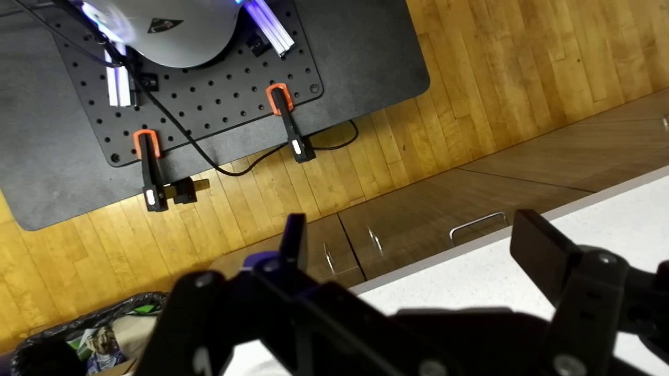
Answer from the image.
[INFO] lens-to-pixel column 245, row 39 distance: 19.2 inches
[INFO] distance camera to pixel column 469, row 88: 55.4 inches
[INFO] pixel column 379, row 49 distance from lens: 20.0 inches
